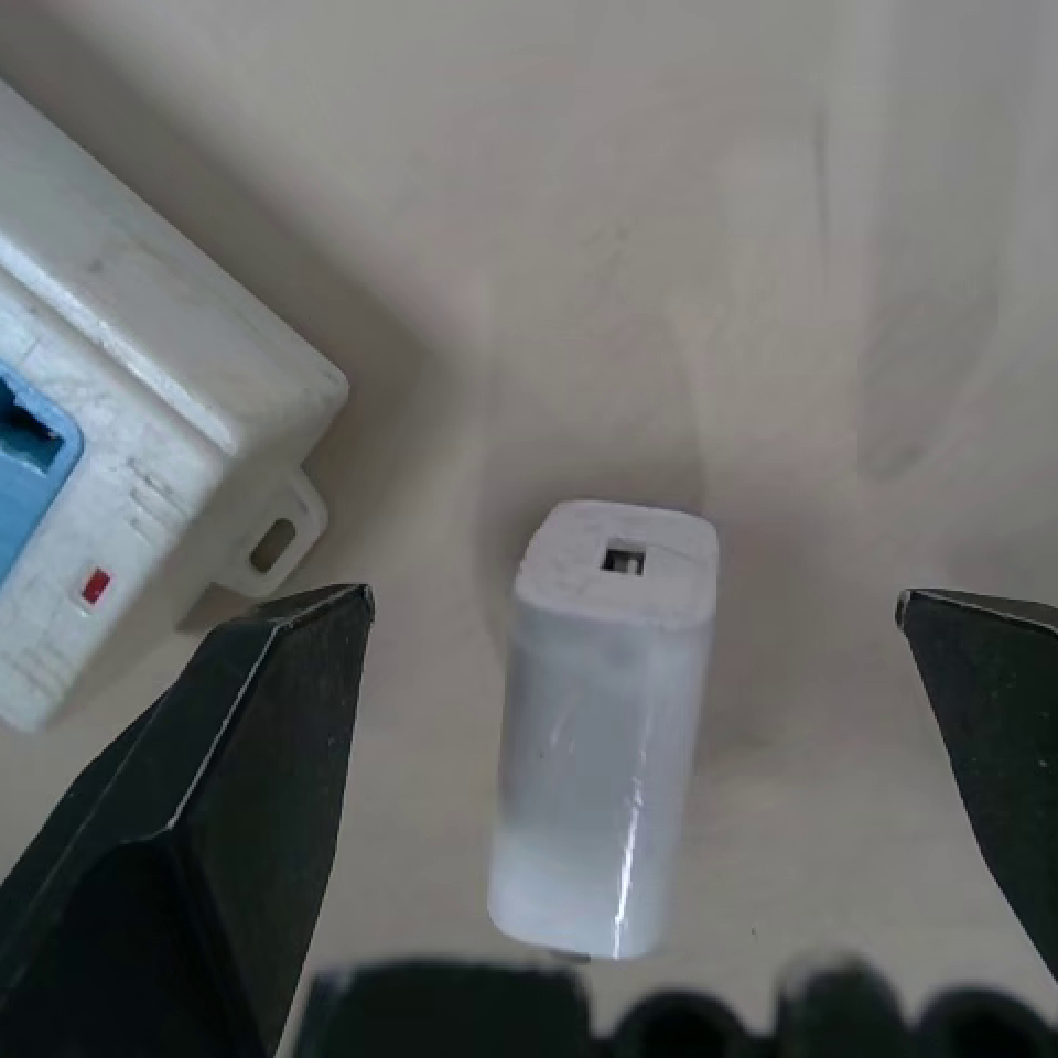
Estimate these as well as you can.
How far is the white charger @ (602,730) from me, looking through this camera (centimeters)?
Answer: 9.3
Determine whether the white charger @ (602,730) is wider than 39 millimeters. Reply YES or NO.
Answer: NO
